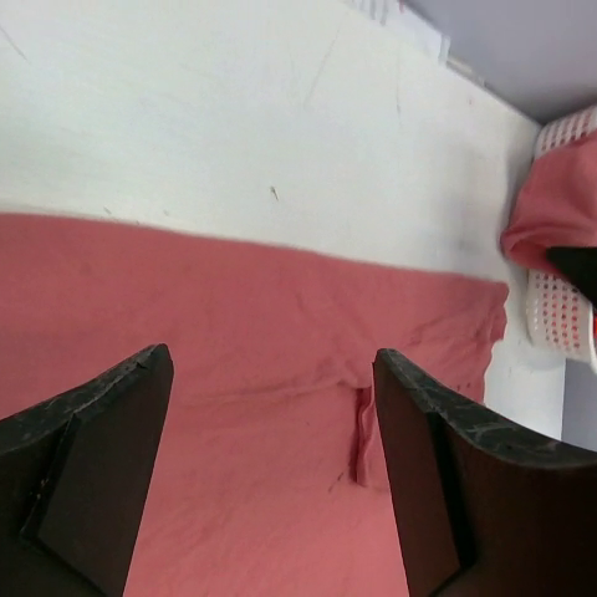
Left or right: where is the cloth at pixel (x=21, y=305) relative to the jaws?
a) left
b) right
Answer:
a) left
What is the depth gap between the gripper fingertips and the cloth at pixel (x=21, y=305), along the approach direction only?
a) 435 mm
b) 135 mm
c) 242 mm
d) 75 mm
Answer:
d) 75 mm
